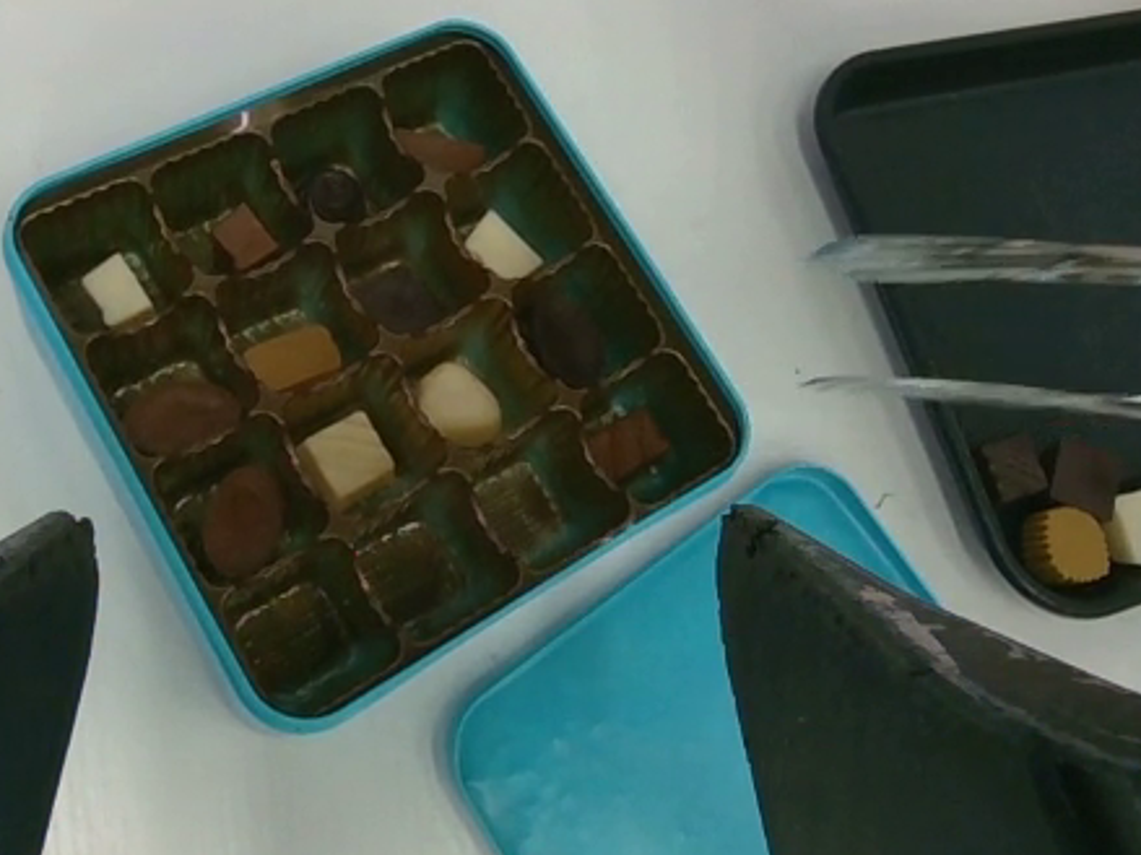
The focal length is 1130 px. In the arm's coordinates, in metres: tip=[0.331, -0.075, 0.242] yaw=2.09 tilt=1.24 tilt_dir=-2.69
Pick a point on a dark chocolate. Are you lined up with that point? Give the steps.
Dark chocolate: at (183, 411)
Spot straight below the gripper: (284, 680)
Offset right in the picture ~ -0.035 m
Offset up in the picture ~ 0.082 m
Picture right, in the arm's axes = (cos(yaw), sin(yaw)) = (cos(2.09), sin(2.09)) = (-0.496, 0.868)
Picture up, in the arm's axes = (-sin(yaw), cos(yaw)) = (-0.868, -0.496)
Move = offset right * picture right + offset up * picture up = -0.035 * (-0.496, 0.868) + 0.082 * (-0.868, -0.496) = (-0.054, -0.071) m
Goal = tip + move = (0.331, -0.075) + (-0.054, -0.071) = (0.277, -0.146) m
Length of the move = sqrt((-0.054)**2 + (-0.071)**2) = 0.089 m
Lined up (within 0.02 m)? 0.089 >= 0.02, so no
